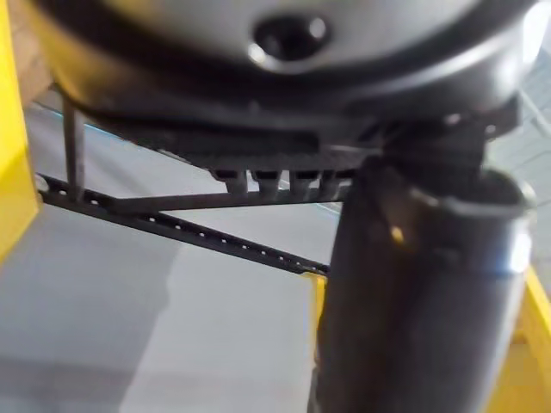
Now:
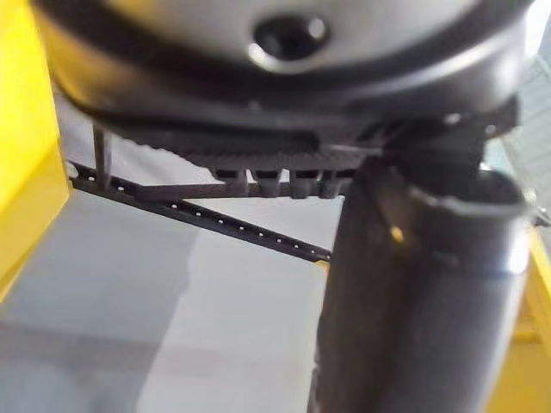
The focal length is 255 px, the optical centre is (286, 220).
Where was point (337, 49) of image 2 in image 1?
moved
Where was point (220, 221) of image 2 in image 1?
[202, 234]
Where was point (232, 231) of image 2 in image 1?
[215, 244]
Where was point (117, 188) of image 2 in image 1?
[90, 201]
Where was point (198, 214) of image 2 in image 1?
[177, 227]
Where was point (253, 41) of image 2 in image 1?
moved
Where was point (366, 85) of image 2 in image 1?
moved
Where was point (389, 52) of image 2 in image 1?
moved
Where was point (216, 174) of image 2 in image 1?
on the gripper
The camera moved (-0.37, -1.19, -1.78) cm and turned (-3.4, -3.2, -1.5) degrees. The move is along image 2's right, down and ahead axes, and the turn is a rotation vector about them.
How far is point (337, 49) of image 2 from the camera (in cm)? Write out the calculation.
Same point in image 1: it moved, so can't triangulate
Depth ~ 4.8 cm
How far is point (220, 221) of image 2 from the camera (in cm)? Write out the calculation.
Same point in image 1: (202, 234)
Lens distortion: small
Without the rotation = (202, 234) rotated by (3.4, 3.2, 1.5) degrees = (217, 217)
Shift in y = 217 - 221 = -4 px, too small to triangulate
Depth ~ 57.8 cm
